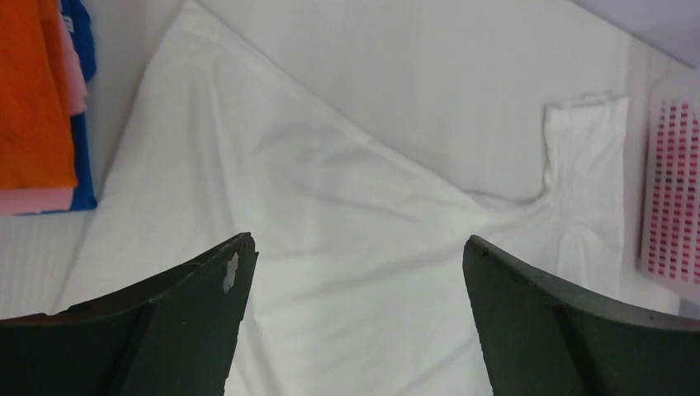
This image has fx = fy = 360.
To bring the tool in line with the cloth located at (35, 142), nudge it left.
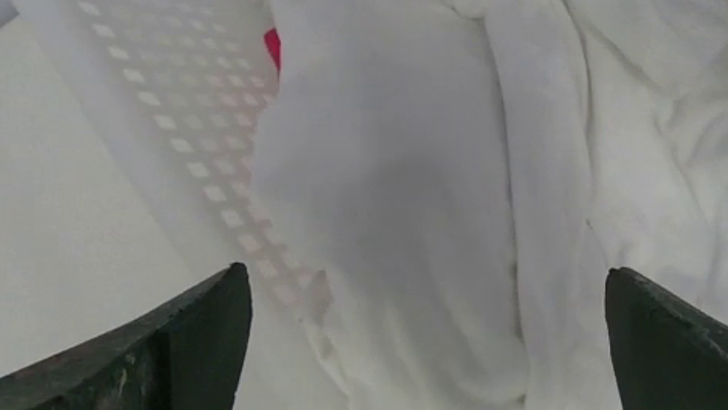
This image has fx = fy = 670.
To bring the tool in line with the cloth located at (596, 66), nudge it right.
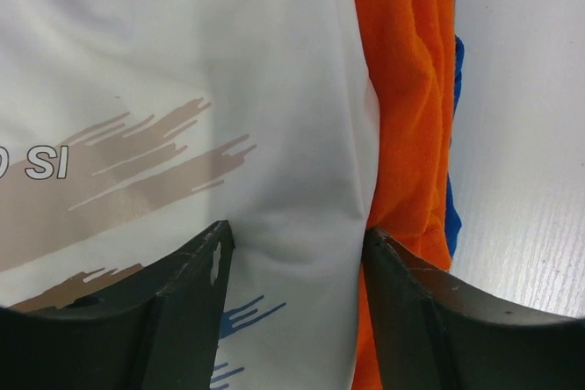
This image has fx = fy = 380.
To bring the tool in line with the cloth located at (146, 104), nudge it left.
